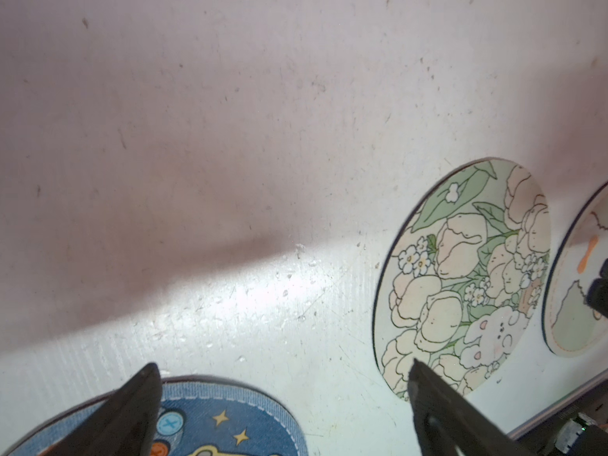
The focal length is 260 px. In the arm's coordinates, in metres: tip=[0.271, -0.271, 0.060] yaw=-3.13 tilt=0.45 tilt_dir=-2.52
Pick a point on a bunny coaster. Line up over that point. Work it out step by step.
Bunny coaster: at (464, 269)
Going straight down, the gripper lands at: (248, 316)
Error right in the picture ~ 0.157 m
Error up in the picture ~ 0.004 m
Picture right, in the arm's axes = (cos(yaw), sin(yaw)) = (cos(-3.13), sin(-3.13)) = (-1.000, -0.012)
Picture up, in the arm's axes = (-sin(yaw), cos(yaw)) = (0.012, -1.000)
Move = error right * picture right + error up * picture up = 0.157 * (-1.000, -0.012) + 0.004 * (0.012, -1.000) = (-0.157, -0.006) m
Goal = tip + move = (0.271, -0.271) + (-0.157, -0.006) = (0.114, -0.277) m
Distance to move = sqrt((-0.157)**2 + (-0.006)**2) = 0.157 m
Already lined up (within 0.02 m)? 0.157 >= 0.02, so no
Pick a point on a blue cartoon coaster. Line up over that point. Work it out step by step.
Blue cartoon coaster: at (222, 426)
Going straight down, the gripper lands at: (248, 316)
Error right in the picture ~ -0.017 m
Error up in the picture ~ -0.059 m
Picture right, in the arm's axes = (cos(yaw), sin(yaw)) = (cos(-3.13), sin(-3.13)) = (-1.000, -0.012)
Picture up, in the arm's axes = (-sin(yaw), cos(yaw)) = (0.012, -1.000)
Move = error right * picture right + error up * picture up = -0.017 * (-1.000, -0.012) + (-0.059) * (0.012, -1.000) = (0.016, 0.059) m
Goal = tip + move = (0.271, -0.271) + (0.016, 0.059) = (0.287, -0.212) m
Distance to move = sqrt(0.016**2 + 0.059**2) = 0.061 m
Already lined up (within 0.02 m)? 0.061 >= 0.02, so no
